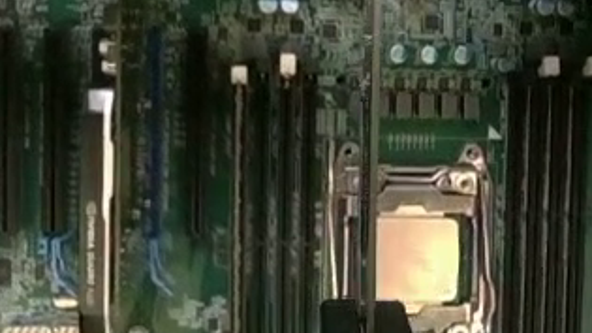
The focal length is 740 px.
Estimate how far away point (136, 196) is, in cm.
28.2
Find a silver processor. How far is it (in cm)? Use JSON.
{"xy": [420, 254], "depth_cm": 32.9}
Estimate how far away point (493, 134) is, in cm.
33.8
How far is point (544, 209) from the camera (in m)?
0.340
